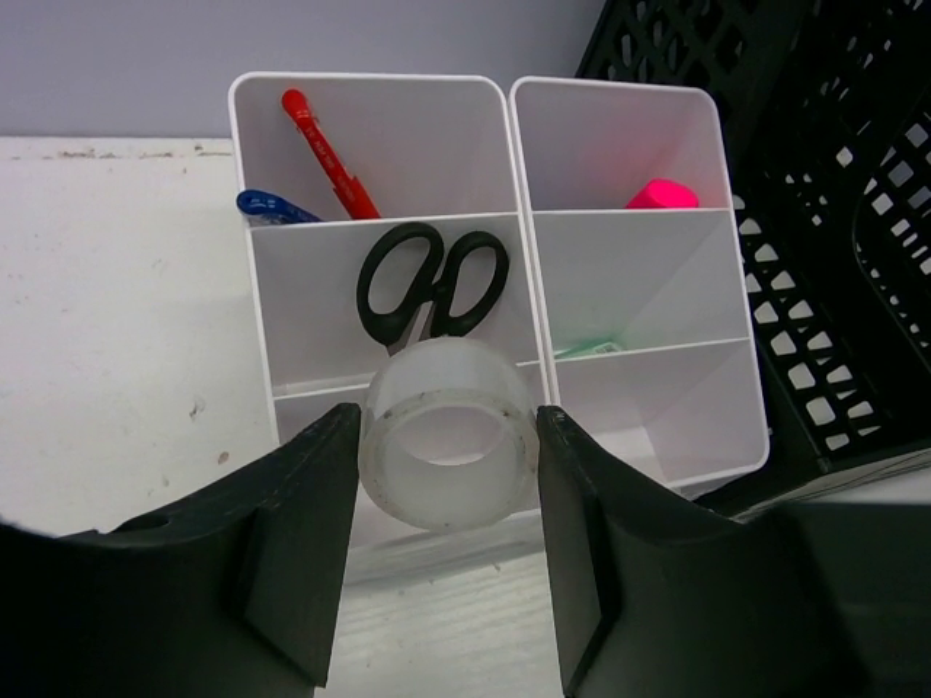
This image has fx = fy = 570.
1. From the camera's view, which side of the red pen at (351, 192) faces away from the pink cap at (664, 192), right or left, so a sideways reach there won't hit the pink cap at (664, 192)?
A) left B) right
A
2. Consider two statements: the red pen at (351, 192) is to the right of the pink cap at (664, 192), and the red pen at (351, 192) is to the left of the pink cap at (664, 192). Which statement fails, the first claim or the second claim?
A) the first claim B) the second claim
A
